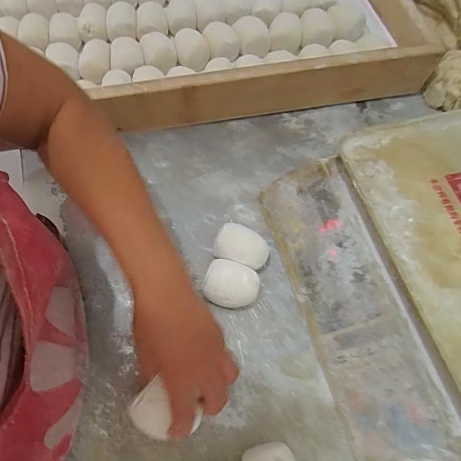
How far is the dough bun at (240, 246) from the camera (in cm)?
44.2
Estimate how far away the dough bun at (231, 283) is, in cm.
42.1
